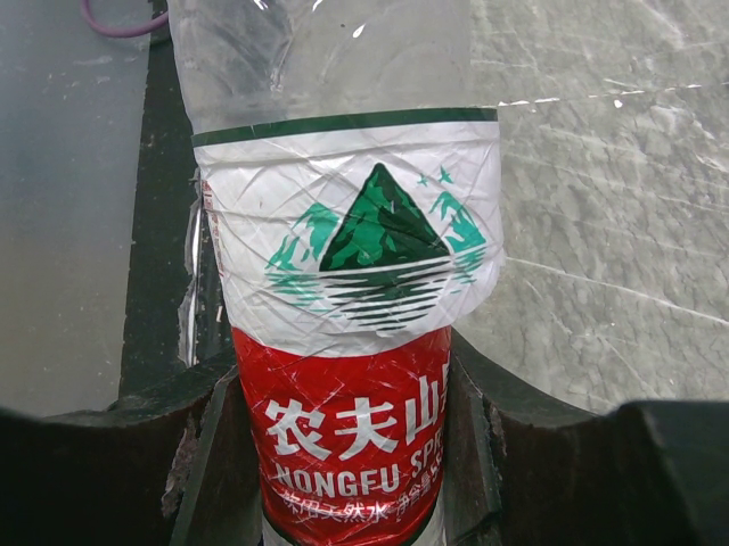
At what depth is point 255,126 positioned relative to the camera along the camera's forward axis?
69mm

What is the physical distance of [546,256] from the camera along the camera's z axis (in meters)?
0.31

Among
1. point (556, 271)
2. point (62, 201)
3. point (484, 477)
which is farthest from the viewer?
point (62, 201)

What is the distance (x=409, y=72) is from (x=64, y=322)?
356 millimetres

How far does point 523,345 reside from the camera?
29.4 cm

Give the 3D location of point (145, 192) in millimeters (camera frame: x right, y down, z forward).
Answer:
(-178, -61, 348)

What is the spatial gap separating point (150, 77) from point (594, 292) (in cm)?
38.9

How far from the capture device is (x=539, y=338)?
294 millimetres

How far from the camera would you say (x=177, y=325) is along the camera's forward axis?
317 mm

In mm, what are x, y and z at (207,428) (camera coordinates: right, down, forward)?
(-29, 28, 78)

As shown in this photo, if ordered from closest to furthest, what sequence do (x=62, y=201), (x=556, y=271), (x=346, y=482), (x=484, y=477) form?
1. (x=484, y=477)
2. (x=346, y=482)
3. (x=556, y=271)
4. (x=62, y=201)

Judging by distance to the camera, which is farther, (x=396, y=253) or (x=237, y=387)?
(x=237, y=387)

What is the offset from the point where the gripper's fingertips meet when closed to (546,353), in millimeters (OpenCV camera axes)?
(118, 35, 142)

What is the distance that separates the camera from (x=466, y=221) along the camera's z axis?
0.248ft

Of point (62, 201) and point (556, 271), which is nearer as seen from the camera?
point (556, 271)

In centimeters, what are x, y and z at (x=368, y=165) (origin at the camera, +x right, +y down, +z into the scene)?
(-0.1, -1.6, 6.7)

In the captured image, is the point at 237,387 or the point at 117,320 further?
the point at 117,320

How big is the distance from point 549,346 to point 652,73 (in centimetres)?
22.4

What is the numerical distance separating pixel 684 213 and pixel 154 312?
37.9 cm

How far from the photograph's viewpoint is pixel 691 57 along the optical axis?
0.33m

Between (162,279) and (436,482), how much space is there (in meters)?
0.29

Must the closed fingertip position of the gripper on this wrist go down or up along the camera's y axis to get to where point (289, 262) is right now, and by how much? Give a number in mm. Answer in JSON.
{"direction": "up", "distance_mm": 20}

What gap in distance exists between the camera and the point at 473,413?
0.07 metres

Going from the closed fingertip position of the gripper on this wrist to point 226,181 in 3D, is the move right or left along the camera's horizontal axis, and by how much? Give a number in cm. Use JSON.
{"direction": "left", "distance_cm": 1.9}

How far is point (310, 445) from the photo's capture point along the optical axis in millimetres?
83

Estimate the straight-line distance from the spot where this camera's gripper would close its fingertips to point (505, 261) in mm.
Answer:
189

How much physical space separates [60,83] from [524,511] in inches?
18.99
